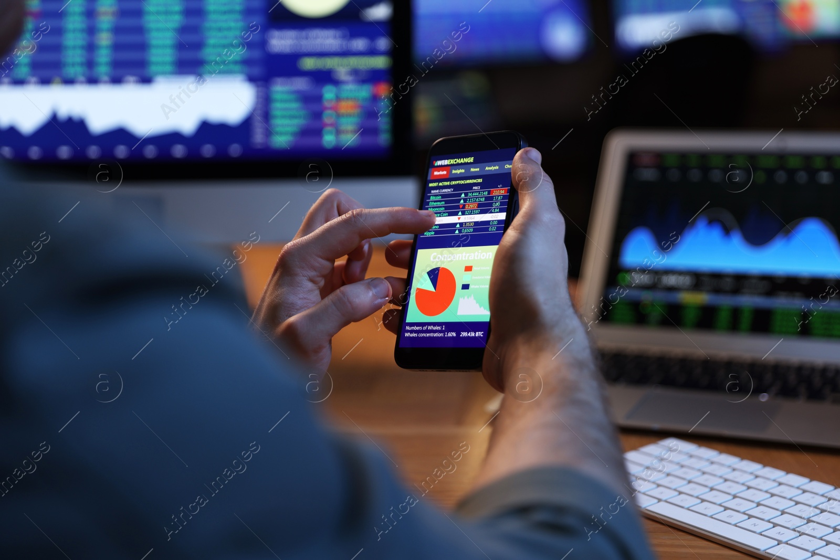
- distance camera the laptop trackpad
Round it. Tell me briefly.
- Roughly 24 in.
- Compute the depth of the spot at (112,264) in camera coordinates. Round it. Tell me briefly.
- The camera is 12 in from the spot at (112,264).
- I need the actual distance from the spot at (546,335) to the smartphone near (458,252), not the on-screen one. Round it. Tell me briefly.
- I'd say 6 in.
